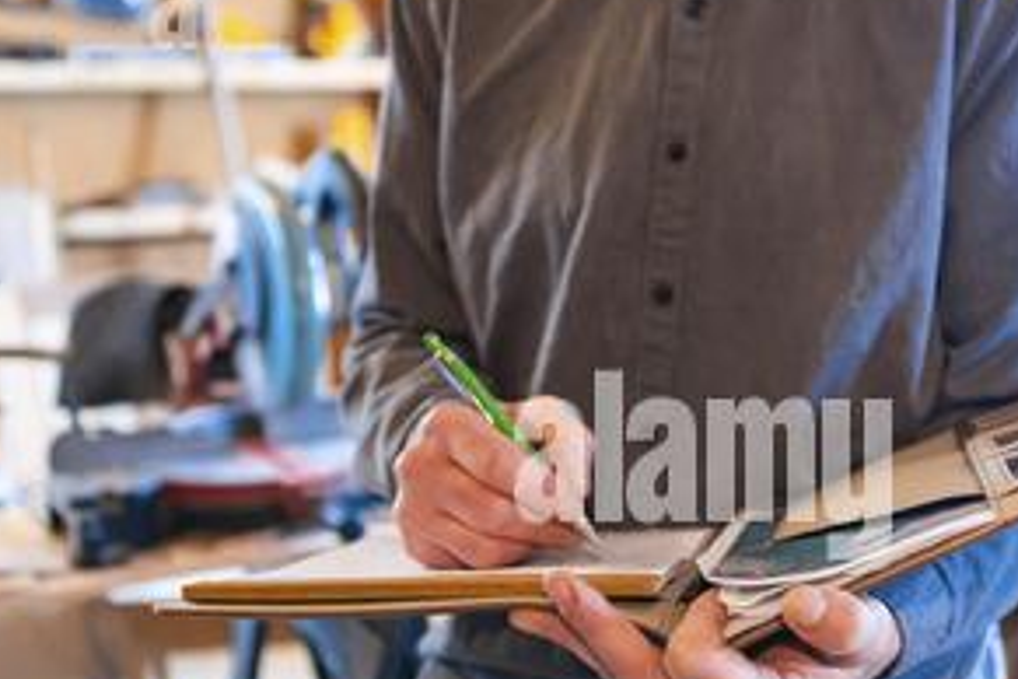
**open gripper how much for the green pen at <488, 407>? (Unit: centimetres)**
Close to 1.0 centimetres.

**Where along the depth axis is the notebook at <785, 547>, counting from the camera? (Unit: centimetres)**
The notebook at <785, 547> sits about 115.9 centimetres away.

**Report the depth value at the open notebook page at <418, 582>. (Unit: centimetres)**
I'd estimate 113.0 centimetres.

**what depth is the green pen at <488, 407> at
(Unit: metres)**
Approximately 1.172 metres.

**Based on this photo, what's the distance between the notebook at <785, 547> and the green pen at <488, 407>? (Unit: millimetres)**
Estimated: 154 millimetres.

